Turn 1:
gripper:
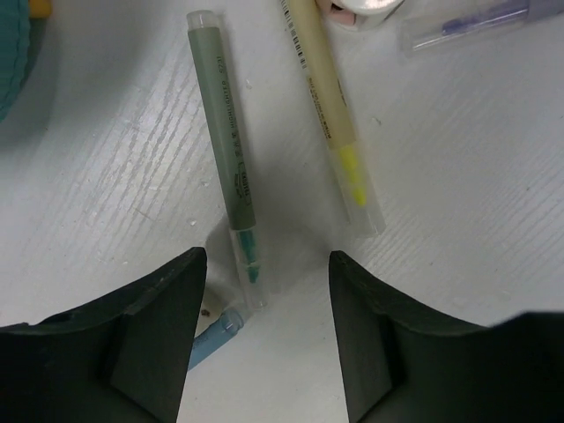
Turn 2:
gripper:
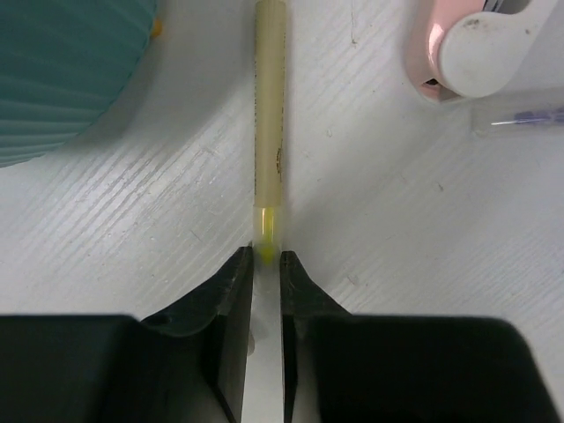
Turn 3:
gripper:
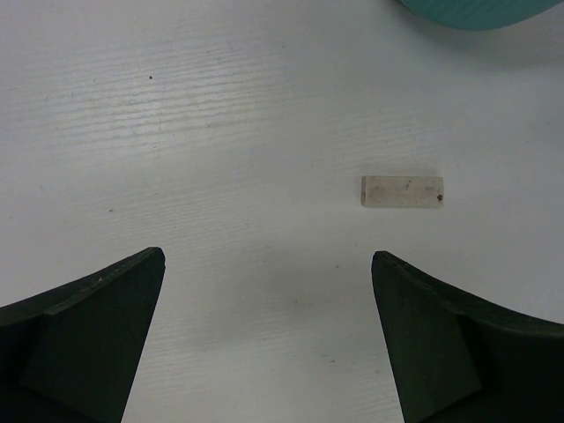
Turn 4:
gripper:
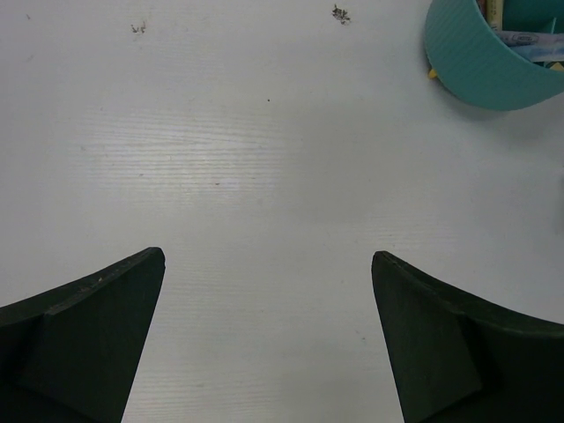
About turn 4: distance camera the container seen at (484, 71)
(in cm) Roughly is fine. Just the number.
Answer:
28
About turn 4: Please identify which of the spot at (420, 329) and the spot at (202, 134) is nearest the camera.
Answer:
spot at (420, 329)
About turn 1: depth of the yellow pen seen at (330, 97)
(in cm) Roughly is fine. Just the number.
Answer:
12
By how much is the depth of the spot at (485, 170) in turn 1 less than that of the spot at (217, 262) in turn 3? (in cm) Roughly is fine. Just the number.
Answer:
11
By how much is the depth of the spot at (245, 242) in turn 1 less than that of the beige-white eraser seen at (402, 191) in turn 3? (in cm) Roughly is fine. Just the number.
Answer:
9
